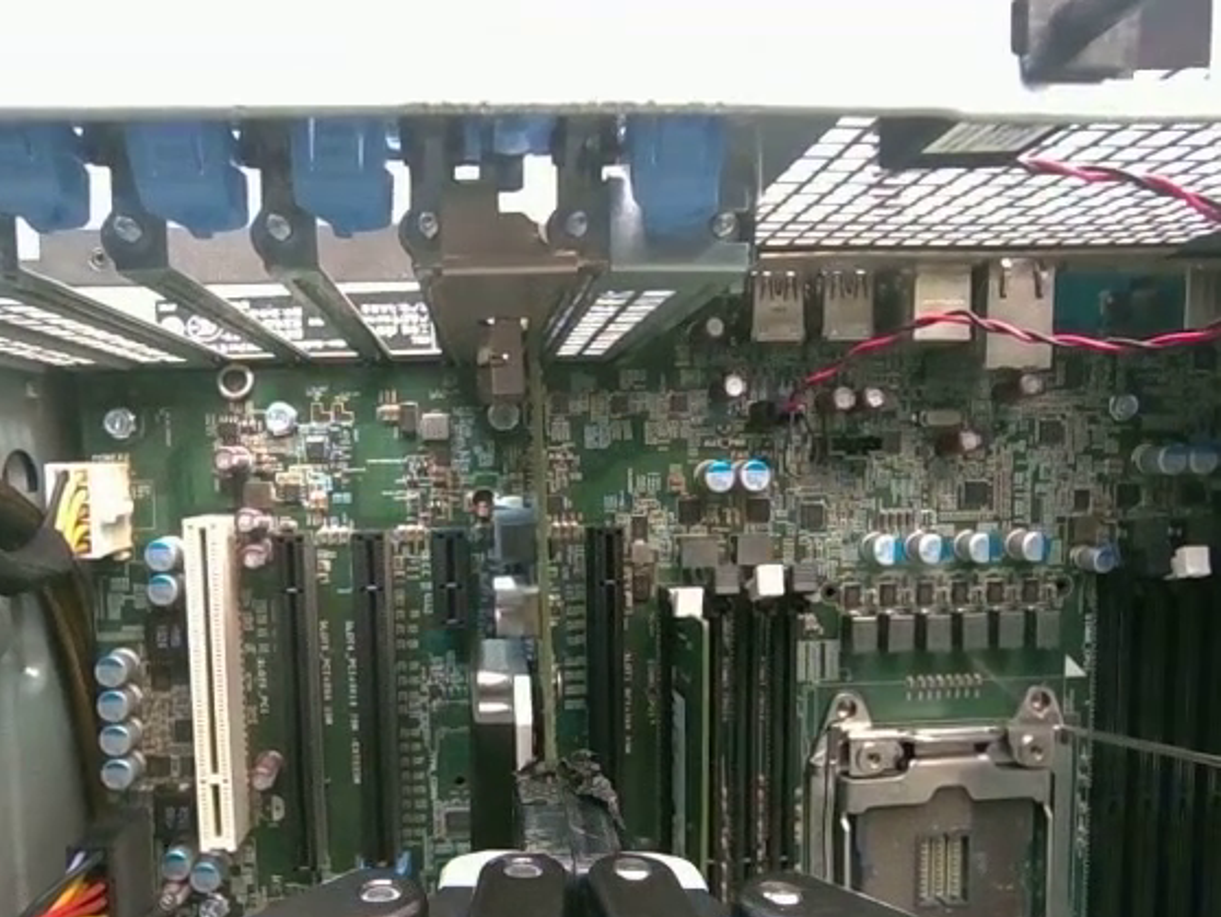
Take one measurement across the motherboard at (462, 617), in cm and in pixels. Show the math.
True size ≈ 27.5 cm
Endpoints: (97, 606), (1096, 638)
Size in pixels = √((1096 − 97)² + (638 − 606)²) = 1000 px
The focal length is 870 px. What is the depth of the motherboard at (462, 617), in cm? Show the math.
Distance = focal length × true size ÷ size in pixels = 870 × 27.5 ÷ 1000 = 23.9 cm
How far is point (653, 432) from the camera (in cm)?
23.1
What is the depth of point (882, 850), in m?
0.239
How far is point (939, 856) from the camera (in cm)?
24.1
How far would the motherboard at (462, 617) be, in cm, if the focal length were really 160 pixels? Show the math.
Distance = focal length × true size ÷ size in pixels = 160 × 27.5 ÷ 1000 = 4.4 cm
